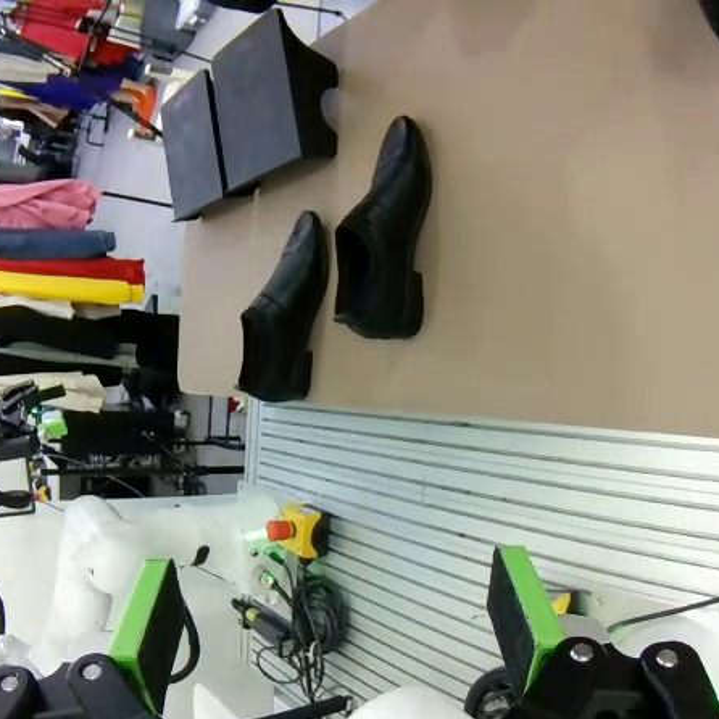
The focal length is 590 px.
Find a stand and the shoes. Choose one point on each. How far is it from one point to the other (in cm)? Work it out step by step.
Stand: at (253, 107), depth ≈ 82.2 cm
Shoes: at (286, 307), depth ≈ 78.6 cm
Gap in the image plane ≈ 32.9 cm
Depth gap = 82.2 - 78.6 = 3.6 cm
Total distance = sqrt(gap in the image plane^2 + depth gap^2) = sqrt(32.9^2 + 3.6^2) = 33.1 cm
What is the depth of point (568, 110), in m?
0.50
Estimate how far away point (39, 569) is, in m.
1.14
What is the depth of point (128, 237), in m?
4.12
